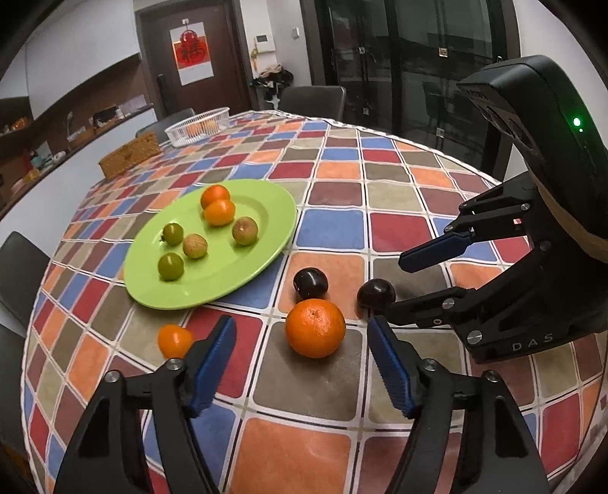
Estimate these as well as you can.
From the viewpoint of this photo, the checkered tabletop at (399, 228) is 23.7 centimeters away.
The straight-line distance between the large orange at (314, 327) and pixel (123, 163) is 93.6 centimeters.
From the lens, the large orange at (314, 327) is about 13.6 centimeters away.
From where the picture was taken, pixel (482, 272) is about 18.0 centimeters away.
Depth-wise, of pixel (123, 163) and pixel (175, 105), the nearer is pixel (123, 163).
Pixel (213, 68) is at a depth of 159.7 centimeters.
